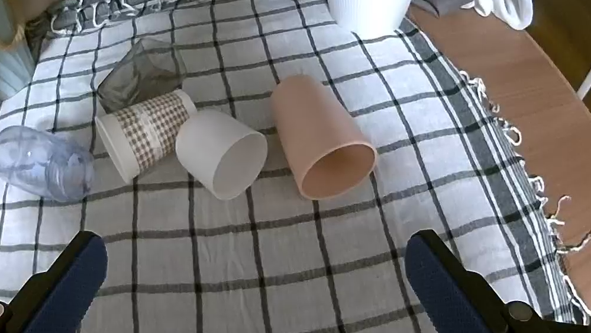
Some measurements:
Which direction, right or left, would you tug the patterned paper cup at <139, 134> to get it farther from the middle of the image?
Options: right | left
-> left
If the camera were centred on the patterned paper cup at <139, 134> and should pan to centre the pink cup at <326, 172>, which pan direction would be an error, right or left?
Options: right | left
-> left
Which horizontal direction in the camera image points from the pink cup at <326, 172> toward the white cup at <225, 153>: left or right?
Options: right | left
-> left
